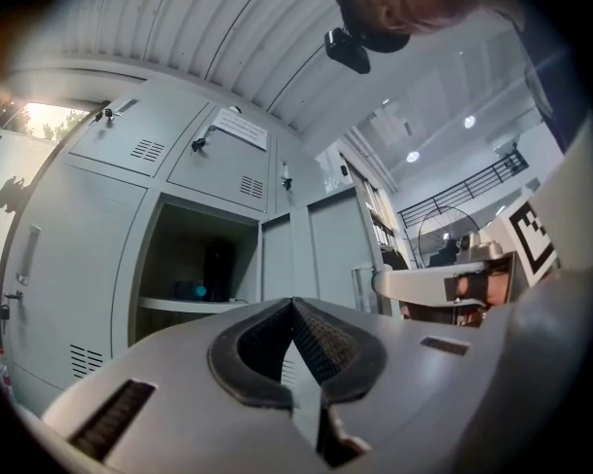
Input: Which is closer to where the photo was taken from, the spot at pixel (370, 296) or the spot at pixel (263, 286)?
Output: the spot at pixel (370, 296)
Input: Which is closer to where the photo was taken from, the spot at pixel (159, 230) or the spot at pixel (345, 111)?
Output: the spot at pixel (159, 230)
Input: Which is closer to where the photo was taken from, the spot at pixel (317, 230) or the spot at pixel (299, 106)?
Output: the spot at pixel (317, 230)
